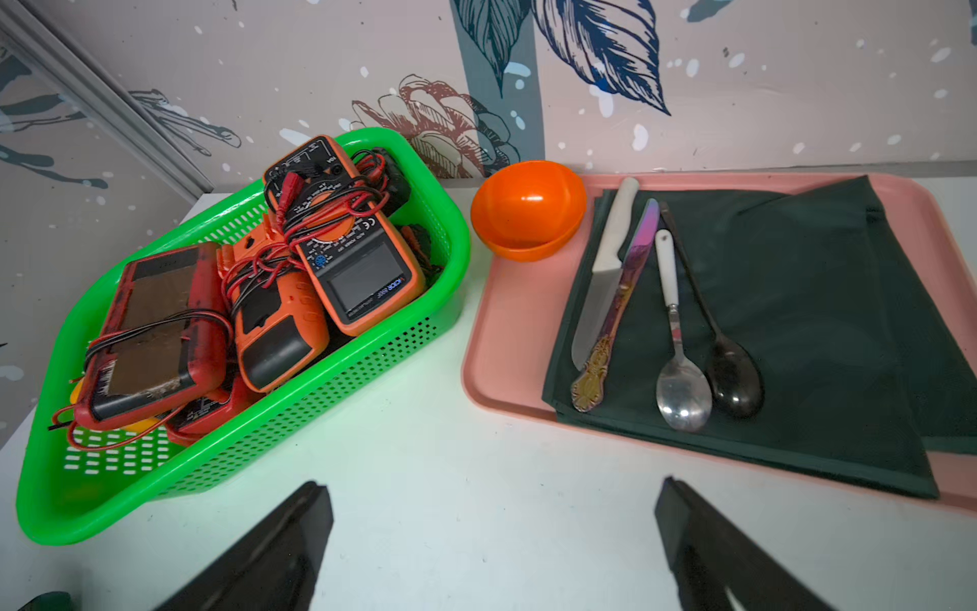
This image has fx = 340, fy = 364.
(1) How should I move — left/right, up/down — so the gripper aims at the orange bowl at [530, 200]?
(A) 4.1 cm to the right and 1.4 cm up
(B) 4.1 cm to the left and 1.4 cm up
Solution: A
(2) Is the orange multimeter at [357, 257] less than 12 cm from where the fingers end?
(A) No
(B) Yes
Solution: A
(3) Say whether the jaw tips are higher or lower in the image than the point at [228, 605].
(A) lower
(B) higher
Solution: B
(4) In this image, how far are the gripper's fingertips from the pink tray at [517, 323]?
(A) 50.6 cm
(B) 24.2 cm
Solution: B
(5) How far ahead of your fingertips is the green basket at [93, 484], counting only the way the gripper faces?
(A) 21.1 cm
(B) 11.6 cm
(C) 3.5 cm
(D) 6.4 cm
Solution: B
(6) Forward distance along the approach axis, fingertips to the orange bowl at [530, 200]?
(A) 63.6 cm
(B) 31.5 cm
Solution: B
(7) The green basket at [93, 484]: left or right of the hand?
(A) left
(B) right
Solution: A
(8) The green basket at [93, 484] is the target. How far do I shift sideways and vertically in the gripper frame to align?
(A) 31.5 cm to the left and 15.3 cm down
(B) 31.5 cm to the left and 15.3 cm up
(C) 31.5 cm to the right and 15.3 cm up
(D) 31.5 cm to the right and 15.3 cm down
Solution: A
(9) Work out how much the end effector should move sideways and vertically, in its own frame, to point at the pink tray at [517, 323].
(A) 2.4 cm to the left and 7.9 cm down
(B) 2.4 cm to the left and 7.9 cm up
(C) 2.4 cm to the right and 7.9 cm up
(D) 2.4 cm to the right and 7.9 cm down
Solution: D
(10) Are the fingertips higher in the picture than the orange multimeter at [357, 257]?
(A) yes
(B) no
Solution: B
